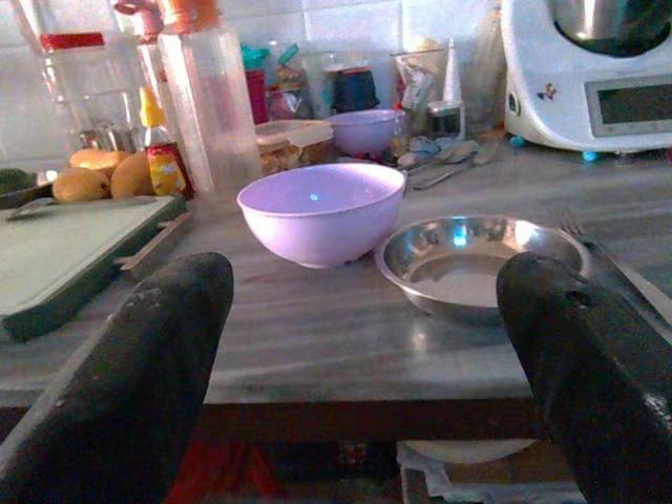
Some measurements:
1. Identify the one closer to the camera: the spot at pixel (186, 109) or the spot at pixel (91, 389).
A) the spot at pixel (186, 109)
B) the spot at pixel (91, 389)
B)
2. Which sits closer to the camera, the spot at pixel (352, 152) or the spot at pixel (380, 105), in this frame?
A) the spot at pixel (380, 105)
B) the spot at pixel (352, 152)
B)
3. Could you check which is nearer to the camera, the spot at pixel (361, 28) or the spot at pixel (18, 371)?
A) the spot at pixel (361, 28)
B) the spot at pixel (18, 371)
B)
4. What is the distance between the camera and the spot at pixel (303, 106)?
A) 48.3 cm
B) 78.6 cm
B)
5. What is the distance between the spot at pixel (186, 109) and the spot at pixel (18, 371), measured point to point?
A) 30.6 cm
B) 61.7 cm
A)
